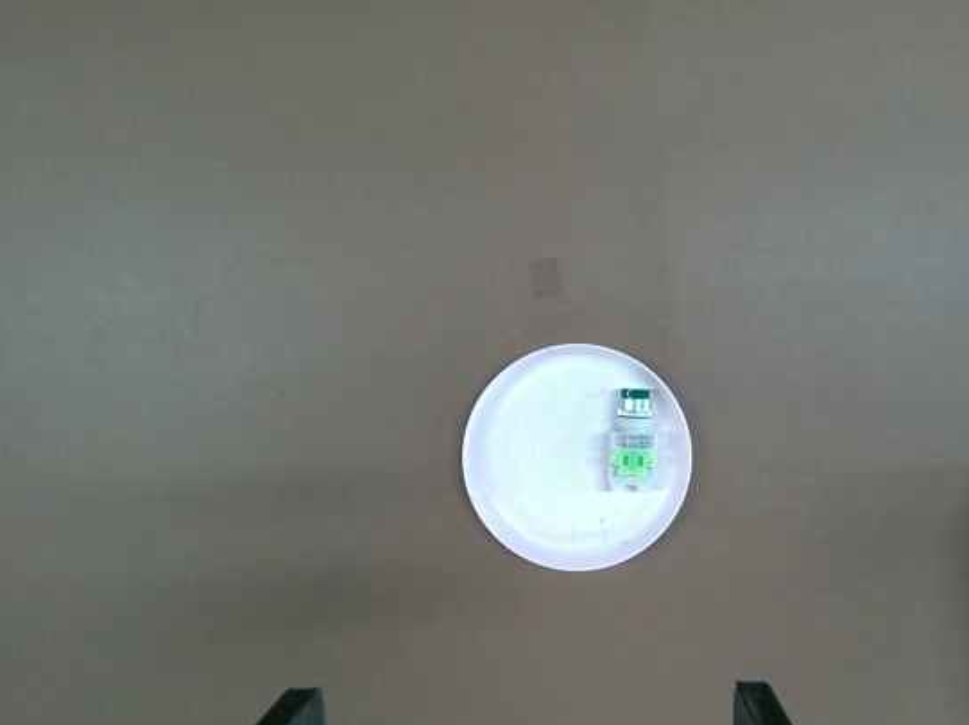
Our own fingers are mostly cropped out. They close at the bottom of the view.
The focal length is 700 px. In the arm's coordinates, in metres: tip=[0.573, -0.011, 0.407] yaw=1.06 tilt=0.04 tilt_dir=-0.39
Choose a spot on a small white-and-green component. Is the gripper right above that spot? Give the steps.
Small white-and-green component: pixel (633, 439)
Spot straight below the gripper: (562, 451)
Gap right in the image ~ 0.056 m
Gap up in the image ~ 0.013 m
Image right, in the arm's axes = (cos(yaw), sin(yaw)) = (cos(1.06), sin(1.06)) = (0.489, 0.872)
Image up, in the arm's axes = (-sin(yaw), cos(yaw)) = (-0.872, 0.489)
Move = gap right * image right + gap up * image up = 0.056 * (0.489, 0.872) + 0.013 * (-0.872, 0.489) = (0.016, 0.055) m
Goal = tip + move = (0.573, -0.011) + (0.016, 0.055) = (0.589, 0.044) m
Length of the move = sqrt(0.016**2 + 0.055**2) = 0.057 m
Lined up (within 0.02 m)? 0.057 >= 0.02, so no
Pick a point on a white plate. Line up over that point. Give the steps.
White plate: pixel (538, 437)
Spot straight below the gripper: (562, 451)
Gap right in the image ~ -0.019 m
Gap up in the image ~ 0.012 m
Image right, in the arm's axes = (cos(yaw), sin(yaw)) = (cos(1.06), sin(1.06)) = (0.489, 0.872)
Image up, in the arm's axes = (-sin(yaw), cos(yaw)) = (-0.872, 0.489)
Move = gap right * image right + gap up * image up = -0.019 * (0.489, 0.872) + 0.012 * (-0.872, 0.489) = (-0.020, -0.011) m
Goal = tip + move = (0.573, -0.011) + (-0.020, -0.011) = (0.553, -0.022) m
Length of the move = sqrt((-0.020)**2 + (-0.011)**2) = 0.023 m
Lined up to begin with (within 0.02 m)? 0.023 >= 0.02, so no
